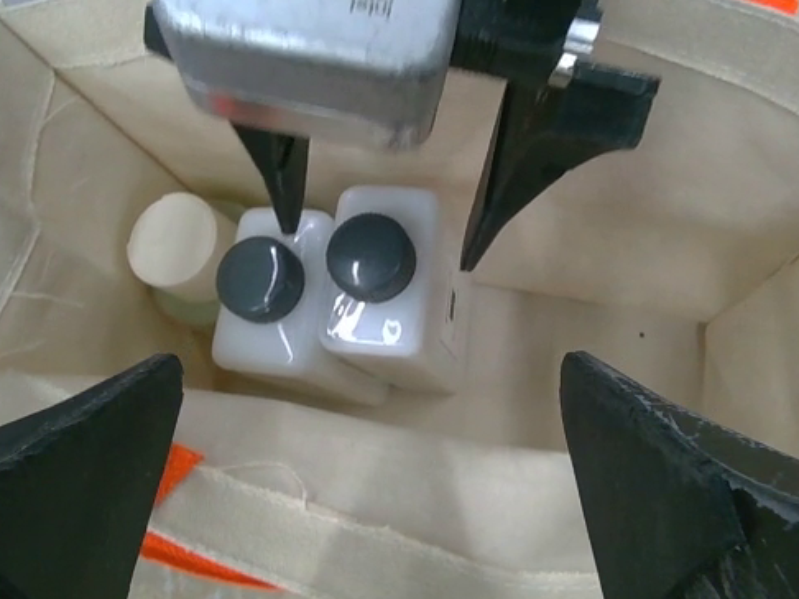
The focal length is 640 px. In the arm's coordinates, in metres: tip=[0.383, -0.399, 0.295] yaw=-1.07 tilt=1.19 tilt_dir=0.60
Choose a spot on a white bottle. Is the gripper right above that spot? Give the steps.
White bottle: pixel (273, 272)
Spot straight below the gripper: (491, 445)
Offset right in the picture ~ -0.066 m
Offset up in the picture ~ 0.058 m
Picture right, in the arm's axes = (cos(yaw), sin(yaw)) = (cos(-1.07), sin(-1.07)) = (0.480, -0.877)
Picture up, in the arm's axes = (-sin(yaw), cos(yaw)) = (0.877, 0.480)
Move = offset right * picture right + offset up * picture up = -0.066 * (0.480, -0.877) + 0.058 * (0.877, 0.480) = (0.019, 0.086) m
Goal = tip + move = (0.383, -0.399) + (0.019, 0.086) = (0.402, -0.313) m
Distance to move = sqrt(0.019**2 + 0.086**2) = 0.088 m
Lined up (within 0.02 m)? 0.088 >= 0.02, so no
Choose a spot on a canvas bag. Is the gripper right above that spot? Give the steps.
Canvas bag: pixel (730, 260)
Spot straight below the gripper: (491, 445)
Offset right in the picture ~ 0.129 m
Offset up in the picture ~ 0.078 m
Picture right, in the arm's axes = (cos(yaw), sin(yaw)) = (cos(-1.07), sin(-1.07)) = (0.480, -0.877)
Picture up, in the arm's axes = (-sin(yaw), cos(yaw)) = (0.877, 0.480)
Move = offset right * picture right + offset up * picture up = 0.129 * (0.480, -0.877) + 0.078 * (0.877, 0.480) = (0.130, -0.076) m
Goal = tip + move = (0.383, -0.399) + (0.130, -0.076) = (0.513, -0.475) m
Distance to move = sqrt(0.130**2 + (-0.076)**2) = 0.151 m
Lined up (within 0.02 m)? 0.151 >= 0.02, so no
